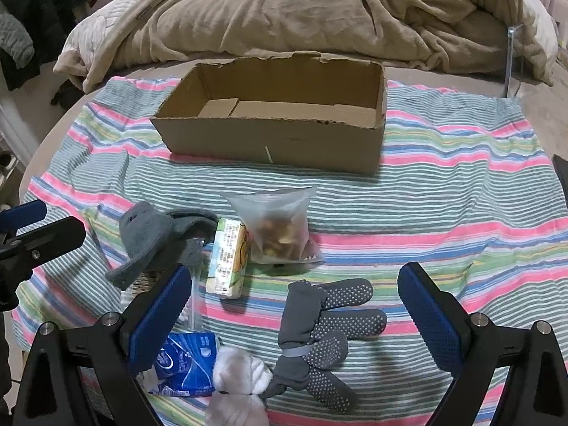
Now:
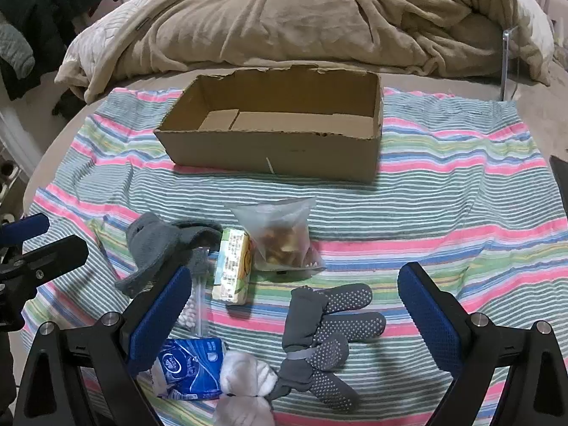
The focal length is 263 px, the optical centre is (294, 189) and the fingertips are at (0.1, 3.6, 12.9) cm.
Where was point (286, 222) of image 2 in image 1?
[285, 212]
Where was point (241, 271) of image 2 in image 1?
[236, 263]
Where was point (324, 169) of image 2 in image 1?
[325, 159]
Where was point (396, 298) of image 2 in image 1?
[397, 295]
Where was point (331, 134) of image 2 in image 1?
[333, 122]
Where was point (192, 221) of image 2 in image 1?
[187, 211]
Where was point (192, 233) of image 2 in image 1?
[186, 223]
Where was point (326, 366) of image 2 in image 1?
[324, 364]
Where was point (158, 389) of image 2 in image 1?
[149, 384]
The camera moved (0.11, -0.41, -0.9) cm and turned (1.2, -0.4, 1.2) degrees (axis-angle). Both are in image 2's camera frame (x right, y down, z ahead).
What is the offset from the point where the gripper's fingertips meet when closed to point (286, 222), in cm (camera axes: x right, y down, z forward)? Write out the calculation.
Same point in image 1: (285, 212)
Lens distortion: small
Without the rotation = (285, 212) rotated by (-1.2, 0.4, -1.2) degrees = (287, 218)
Parallax in y = 218 − 222 = -4 px, too small to triangulate
Depth ≈ 20.9 cm
Right of the camera = (x − centre x) × depth ÷ focal length = (286 − 294) × 20.9 ÷ 263 = -0.6 cm
Down from the camera = (y − centre y) × depth ÷ focal length = (222 − 189) × 20.9 ÷ 263 = 2.6 cm
Offset = (right, down, depth) − fingertips = (-0.6, 2.6, 20.9) − (0.1, 3.6, 12.9) = (-0.7, -1.0, 8.0) cm
Would closing now pinch that exact spot? no
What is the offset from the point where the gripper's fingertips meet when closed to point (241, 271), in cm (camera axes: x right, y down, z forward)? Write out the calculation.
Same point in image 1: (236, 263)
Lens distortion: small
Without the rotation = (236, 263) rotated by (-1.2, 0.4, -1.2) degrees = (239, 270)
Parallax in x = 239 − 241 = -2 px, too small to triangulate
Depth ≈ 21.1 cm
Right of the camera ≈ -4.5 cm
Down from the camera ≈ 6.9 cm
Offset = (right, down, depth) − fingertips = (-4.5, 6.9, 21.1) − (0.1, 3.6, 12.9) = (-4.6, 3.3, 8.2) cm
Would closing now pinch that exact spot? no
